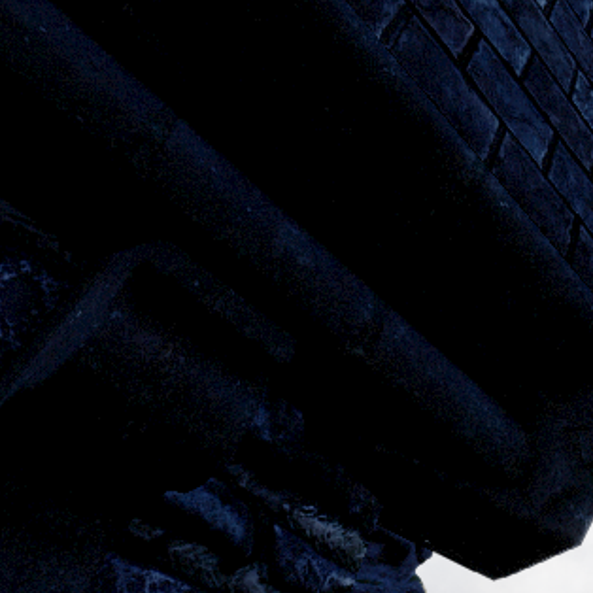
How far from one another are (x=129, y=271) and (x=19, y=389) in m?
0.24

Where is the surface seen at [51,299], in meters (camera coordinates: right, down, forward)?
(-0.47, -0.01, 1.29)

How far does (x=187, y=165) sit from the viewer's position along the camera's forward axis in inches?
38.9

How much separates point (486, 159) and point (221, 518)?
3.28ft

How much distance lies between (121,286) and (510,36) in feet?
3.72

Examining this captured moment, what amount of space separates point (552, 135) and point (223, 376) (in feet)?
3.51

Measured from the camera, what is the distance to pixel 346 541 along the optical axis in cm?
173

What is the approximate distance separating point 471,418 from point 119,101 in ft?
3.11

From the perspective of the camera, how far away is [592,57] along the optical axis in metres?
1.68

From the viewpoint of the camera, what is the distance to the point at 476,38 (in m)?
1.35

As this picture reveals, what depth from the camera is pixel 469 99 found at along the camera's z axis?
51.8 inches

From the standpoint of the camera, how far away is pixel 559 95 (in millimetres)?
1549

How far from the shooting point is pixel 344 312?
3.79ft

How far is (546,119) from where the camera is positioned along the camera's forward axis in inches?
59.0

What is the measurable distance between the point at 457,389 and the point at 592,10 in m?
1.32

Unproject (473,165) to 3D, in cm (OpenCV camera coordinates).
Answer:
(37, -28, 121)

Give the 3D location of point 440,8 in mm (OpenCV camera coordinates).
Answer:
(334, -666, 1284)

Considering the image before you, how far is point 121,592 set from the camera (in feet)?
4.41
